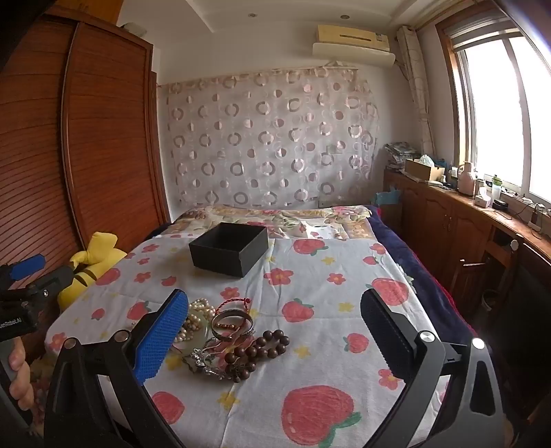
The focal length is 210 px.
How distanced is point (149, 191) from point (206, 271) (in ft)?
3.744

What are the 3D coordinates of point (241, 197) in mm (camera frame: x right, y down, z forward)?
(-359, -385, 2277)

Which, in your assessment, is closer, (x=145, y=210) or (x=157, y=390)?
(x=157, y=390)

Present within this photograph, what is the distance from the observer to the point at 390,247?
0.981m

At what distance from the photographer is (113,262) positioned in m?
0.641

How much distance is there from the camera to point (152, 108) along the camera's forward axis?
3.666 ft

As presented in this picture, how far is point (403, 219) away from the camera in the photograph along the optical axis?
1705 mm

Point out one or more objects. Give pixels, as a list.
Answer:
- red cord (236, 303)
- wooden cabinet (465, 221)
- metal bangle (231, 324)

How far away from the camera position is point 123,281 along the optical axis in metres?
0.381

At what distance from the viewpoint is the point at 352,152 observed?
198.6cm

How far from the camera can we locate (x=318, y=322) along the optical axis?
28.5 cm

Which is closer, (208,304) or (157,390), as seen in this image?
(157,390)

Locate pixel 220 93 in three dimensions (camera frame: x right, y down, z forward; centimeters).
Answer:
(-56.7, -145.6, 181.7)

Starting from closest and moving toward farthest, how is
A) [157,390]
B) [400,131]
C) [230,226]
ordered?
[157,390] < [230,226] < [400,131]

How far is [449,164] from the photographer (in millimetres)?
1353

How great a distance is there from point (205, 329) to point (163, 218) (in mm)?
1389

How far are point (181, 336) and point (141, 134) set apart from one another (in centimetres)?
134.5

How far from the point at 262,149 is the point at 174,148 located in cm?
101.0
